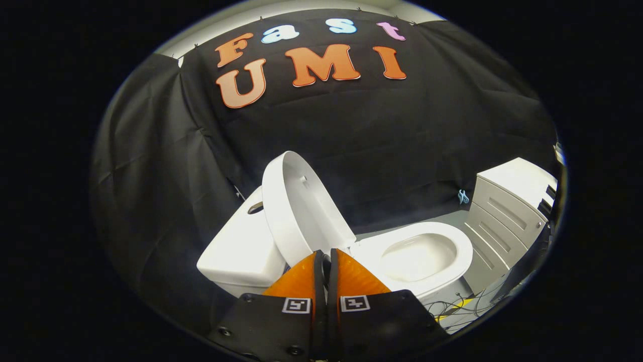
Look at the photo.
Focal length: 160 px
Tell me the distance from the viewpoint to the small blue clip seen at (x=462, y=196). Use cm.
Approx. 103.7 centimetres
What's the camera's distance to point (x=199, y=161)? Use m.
Approx. 0.735 metres
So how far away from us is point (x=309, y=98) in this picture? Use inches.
Approx. 30.8 inches
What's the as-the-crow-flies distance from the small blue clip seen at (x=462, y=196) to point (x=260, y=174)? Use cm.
Approx. 158.9 centimetres
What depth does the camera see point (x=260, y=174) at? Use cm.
Approx. 99.5 centimetres
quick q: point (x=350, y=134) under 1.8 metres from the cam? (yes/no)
Yes
